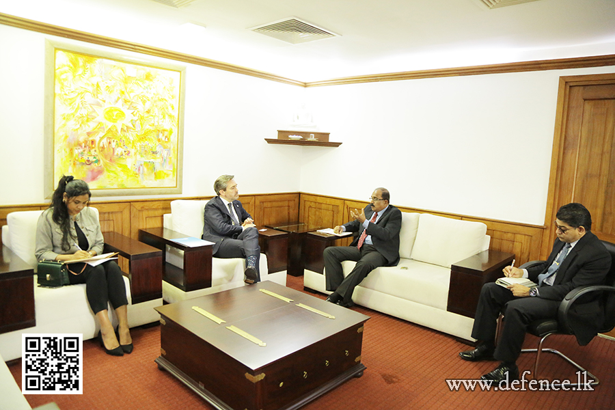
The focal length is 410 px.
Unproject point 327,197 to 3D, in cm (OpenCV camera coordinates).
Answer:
(28, -11, 561)

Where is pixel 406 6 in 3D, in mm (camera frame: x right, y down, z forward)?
(758, -1524, 3111)

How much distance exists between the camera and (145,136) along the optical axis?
421cm

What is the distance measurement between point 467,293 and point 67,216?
3.24 meters

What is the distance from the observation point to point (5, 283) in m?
2.61

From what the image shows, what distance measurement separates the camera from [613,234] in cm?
364

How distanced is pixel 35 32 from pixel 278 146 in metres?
2.97

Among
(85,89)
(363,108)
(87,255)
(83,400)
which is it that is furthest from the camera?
(363,108)

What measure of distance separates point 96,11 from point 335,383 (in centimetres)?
372

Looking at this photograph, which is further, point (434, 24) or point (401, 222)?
point (401, 222)

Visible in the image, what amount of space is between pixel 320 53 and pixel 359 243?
7.33 ft

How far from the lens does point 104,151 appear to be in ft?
12.9

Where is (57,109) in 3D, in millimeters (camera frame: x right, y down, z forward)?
(-2218, -847, 3600)

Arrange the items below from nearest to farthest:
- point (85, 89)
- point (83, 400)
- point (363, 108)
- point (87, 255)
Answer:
point (83, 400) < point (87, 255) < point (85, 89) < point (363, 108)

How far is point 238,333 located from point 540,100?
349cm

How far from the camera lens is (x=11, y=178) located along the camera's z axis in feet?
11.3

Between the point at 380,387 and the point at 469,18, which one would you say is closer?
the point at 380,387

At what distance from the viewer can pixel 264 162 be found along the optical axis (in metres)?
5.46

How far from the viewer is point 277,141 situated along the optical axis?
542 centimetres

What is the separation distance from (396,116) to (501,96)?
1.18m

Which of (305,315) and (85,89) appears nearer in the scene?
(305,315)

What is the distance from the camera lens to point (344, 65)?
5.23 metres

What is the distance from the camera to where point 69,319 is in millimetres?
2926
